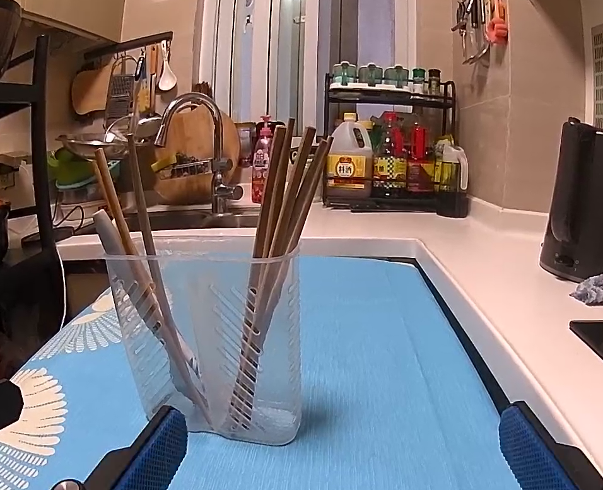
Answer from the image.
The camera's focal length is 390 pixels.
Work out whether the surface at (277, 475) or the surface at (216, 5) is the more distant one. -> the surface at (216, 5)
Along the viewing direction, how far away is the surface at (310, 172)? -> 224 mm
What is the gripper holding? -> Nothing
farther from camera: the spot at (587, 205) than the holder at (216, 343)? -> yes
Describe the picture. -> A kitchen with a clear plastic holder of chopsticks on a blue patterned surface, with a sink, a faucet and a rack of bottles behind it.
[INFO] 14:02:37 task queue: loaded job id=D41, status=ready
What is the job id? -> D41
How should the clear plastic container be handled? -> Grip it gently by the sides and keep it upright so the sticks don't spill out.
